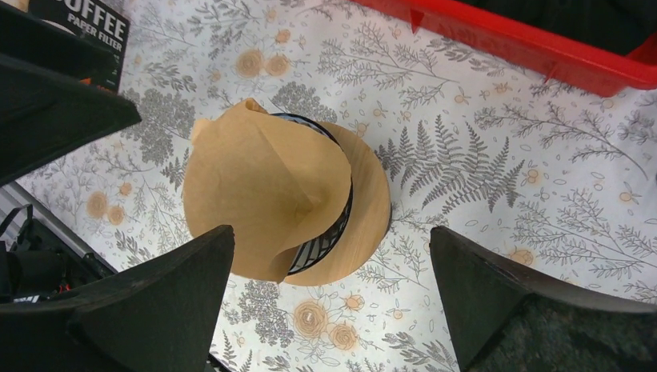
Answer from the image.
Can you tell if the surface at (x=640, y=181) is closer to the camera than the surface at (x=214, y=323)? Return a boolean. False
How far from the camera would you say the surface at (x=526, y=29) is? ~28.1 centimeters
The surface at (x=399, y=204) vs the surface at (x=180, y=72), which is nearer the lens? The surface at (x=399, y=204)
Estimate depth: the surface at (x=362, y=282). ~37.2 centimeters
